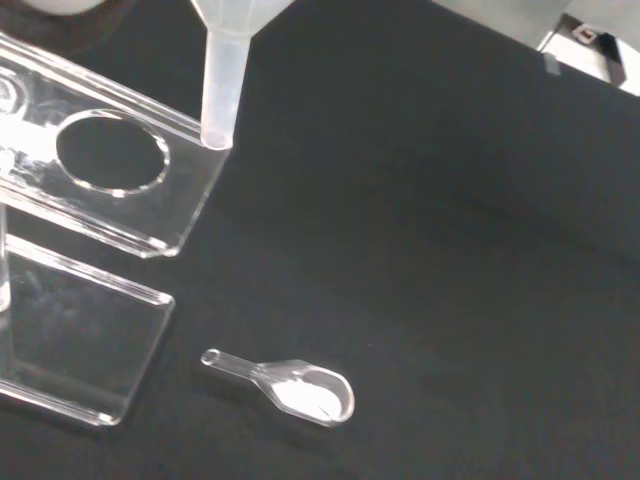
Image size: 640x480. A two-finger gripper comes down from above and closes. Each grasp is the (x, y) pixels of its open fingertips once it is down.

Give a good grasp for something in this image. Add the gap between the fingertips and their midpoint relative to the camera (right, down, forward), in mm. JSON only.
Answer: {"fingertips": [[245, 363], [361, 407]], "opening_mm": 87, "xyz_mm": [-13, 100, 421]}

